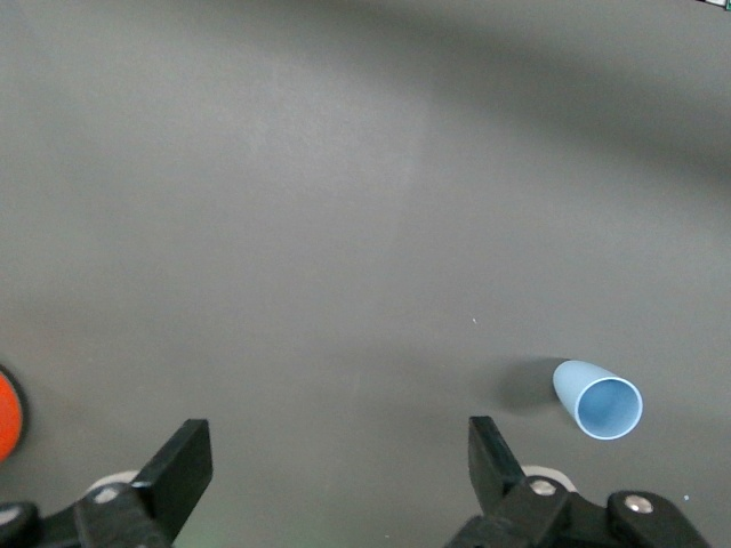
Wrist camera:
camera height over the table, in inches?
about 23.8 inches

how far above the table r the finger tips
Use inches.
about 17.7 inches

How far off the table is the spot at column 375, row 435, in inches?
about 0.0 inches

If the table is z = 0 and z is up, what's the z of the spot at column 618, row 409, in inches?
about 2.7 inches

